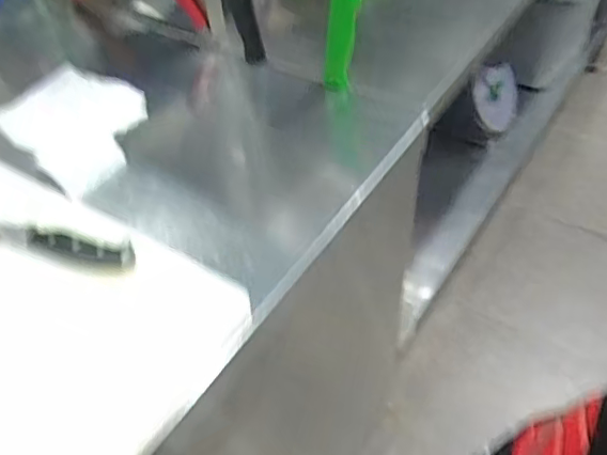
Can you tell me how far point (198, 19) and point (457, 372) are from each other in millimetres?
1017

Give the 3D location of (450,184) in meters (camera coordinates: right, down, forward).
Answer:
(0.406, -0.119, 1.699)

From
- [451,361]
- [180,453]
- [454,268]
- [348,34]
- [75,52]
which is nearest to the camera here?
[348,34]

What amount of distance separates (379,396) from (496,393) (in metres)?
0.270

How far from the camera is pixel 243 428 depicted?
1.342 metres

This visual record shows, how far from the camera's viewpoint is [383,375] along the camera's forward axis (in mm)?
1401

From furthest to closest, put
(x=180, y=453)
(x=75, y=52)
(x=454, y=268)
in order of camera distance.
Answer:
(x=454, y=268)
(x=180, y=453)
(x=75, y=52)

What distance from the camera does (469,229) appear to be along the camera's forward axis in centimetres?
171.0

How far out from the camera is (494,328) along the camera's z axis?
1.557 metres

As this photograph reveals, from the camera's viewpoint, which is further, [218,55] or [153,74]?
[153,74]

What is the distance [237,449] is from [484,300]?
0.747 meters

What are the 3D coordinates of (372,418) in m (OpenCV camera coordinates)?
(0.155, 0.430, 1.369)

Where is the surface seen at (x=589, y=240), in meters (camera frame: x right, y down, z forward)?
(0.781, 0.037, 1.689)

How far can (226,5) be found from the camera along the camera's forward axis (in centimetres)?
81.7

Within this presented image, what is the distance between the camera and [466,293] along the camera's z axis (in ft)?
5.367

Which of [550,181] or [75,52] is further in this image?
[550,181]

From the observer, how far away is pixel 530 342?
1.514 metres

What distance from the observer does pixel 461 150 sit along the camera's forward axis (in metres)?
1.687

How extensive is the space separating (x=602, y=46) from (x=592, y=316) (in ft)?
4.252

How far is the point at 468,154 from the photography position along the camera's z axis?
1700 millimetres

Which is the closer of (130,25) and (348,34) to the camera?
(348,34)

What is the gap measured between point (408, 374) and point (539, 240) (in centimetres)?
57.0

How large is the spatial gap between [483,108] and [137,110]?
1.174 m
